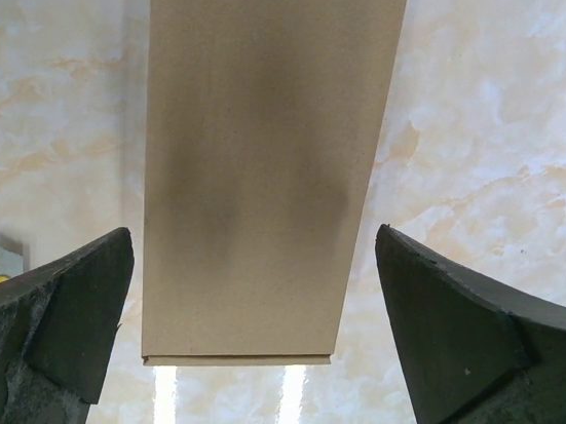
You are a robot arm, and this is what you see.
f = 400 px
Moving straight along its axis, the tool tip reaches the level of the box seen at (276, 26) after 0.055 meters.
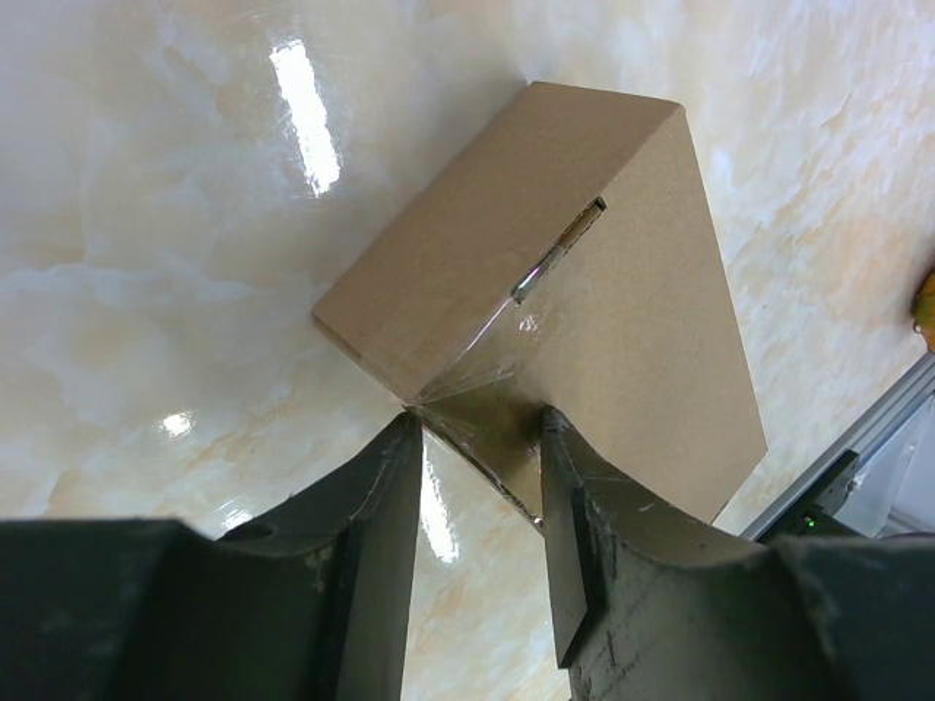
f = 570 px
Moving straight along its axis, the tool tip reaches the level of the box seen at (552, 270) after 0.012 meters.
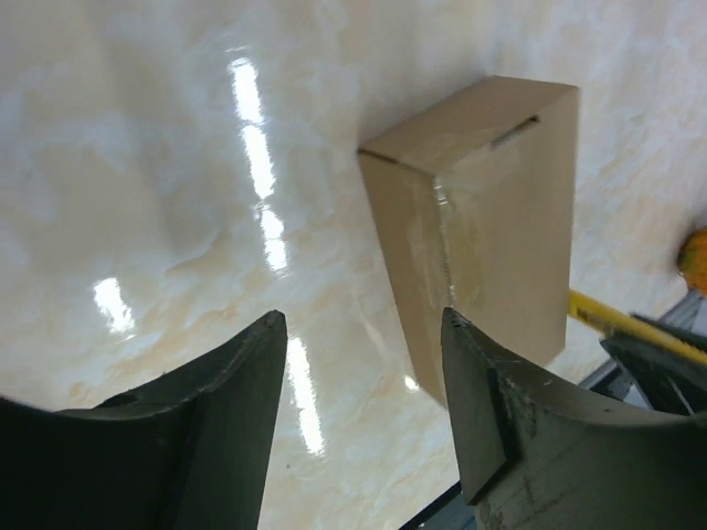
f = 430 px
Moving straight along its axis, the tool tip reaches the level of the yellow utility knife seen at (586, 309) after 0.067 meters.
